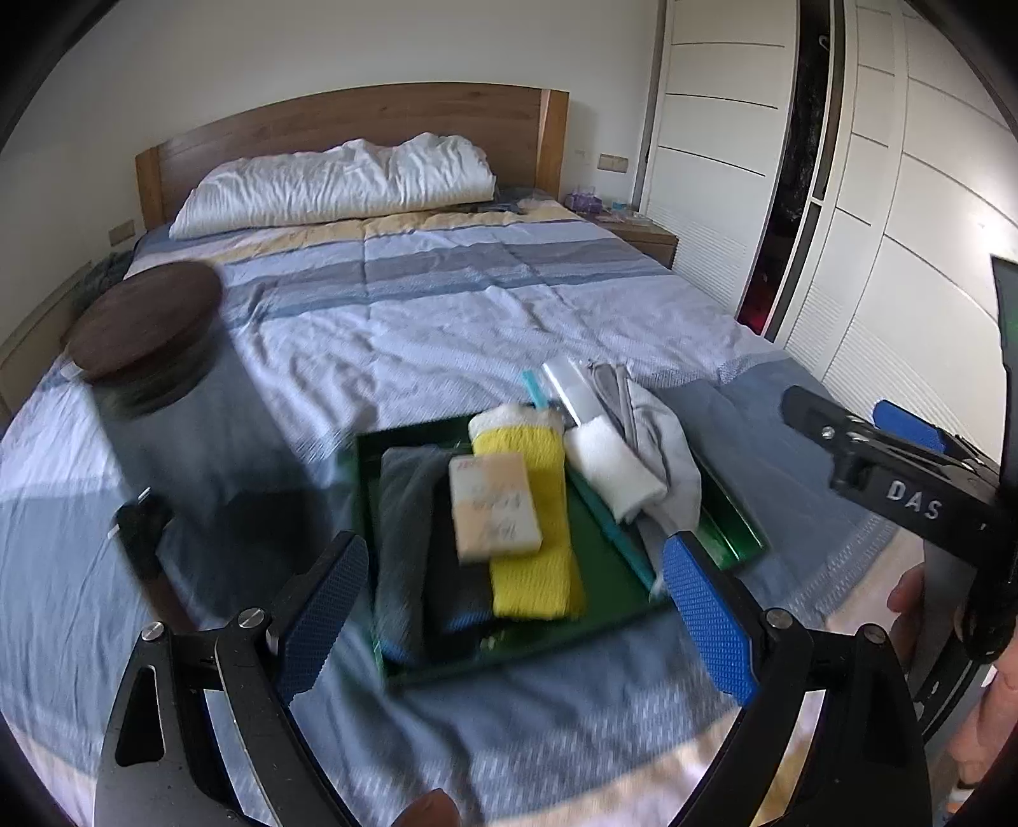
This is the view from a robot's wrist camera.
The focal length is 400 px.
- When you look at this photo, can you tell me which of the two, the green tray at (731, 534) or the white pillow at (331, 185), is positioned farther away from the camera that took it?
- The white pillow.
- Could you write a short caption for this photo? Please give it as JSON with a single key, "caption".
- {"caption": "A green tray of folded cloths and small items, seen between gripper jaws with blue pads"}
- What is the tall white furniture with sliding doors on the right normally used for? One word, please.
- Storage
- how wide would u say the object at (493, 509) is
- 5.6cm.
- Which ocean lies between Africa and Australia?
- The Indian Ocean lies between Africa and Australia.
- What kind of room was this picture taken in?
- A bedroom
